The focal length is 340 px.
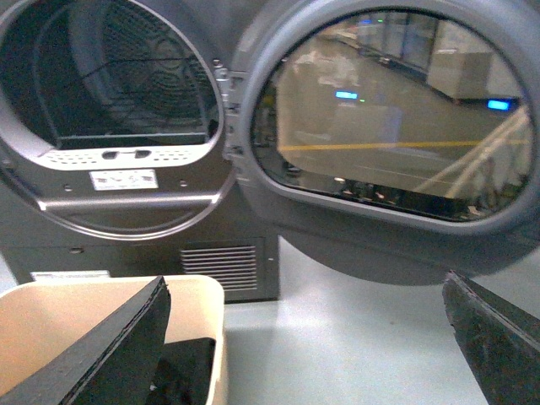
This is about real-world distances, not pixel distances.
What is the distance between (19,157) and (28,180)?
0.049 meters

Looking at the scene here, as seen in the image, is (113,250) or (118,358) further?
(113,250)

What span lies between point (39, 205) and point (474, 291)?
77.6 cm

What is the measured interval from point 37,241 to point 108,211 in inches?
6.72

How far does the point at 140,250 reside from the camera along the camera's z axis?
711 mm

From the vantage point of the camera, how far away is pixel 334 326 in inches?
29.56

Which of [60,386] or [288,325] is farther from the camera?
[288,325]

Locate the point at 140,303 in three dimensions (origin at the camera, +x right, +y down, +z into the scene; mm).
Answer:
(-33, 25, 85)

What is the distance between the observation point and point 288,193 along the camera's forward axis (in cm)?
51.4

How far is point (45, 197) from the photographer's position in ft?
2.181

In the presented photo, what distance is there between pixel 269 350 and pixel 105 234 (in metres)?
0.417

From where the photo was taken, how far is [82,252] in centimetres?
71.0

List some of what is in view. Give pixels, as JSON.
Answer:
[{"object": "hamper", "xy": [67, 313]}]

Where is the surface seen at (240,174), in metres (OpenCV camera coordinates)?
(-0.048, -0.052, 0.537)

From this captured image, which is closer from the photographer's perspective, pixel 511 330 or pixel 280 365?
pixel 511 330

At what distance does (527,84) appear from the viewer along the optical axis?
0.329m

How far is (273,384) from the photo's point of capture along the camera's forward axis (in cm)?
62.3

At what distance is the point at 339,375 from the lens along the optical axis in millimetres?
645
